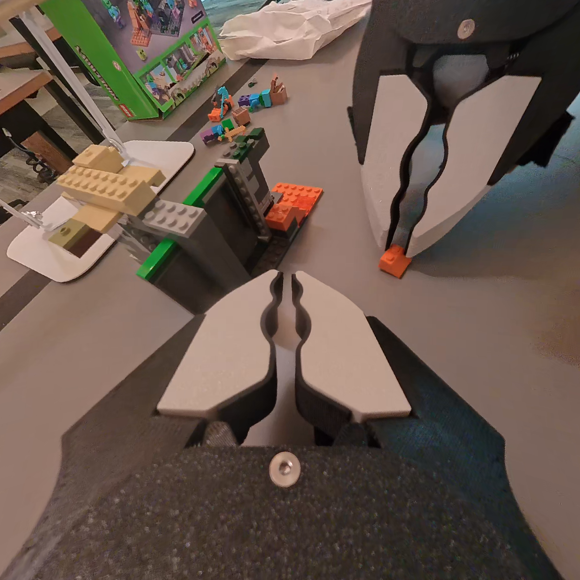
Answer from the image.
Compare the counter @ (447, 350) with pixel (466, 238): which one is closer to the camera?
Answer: The counter @ (447, 350)
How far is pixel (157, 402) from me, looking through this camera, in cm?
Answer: ~6.4 cm
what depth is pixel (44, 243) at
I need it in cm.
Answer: ~30.1 cm
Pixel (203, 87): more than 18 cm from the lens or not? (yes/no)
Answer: Yes
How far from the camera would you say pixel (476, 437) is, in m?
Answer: ~0.059 m
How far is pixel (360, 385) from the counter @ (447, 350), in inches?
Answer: ~4.0 in
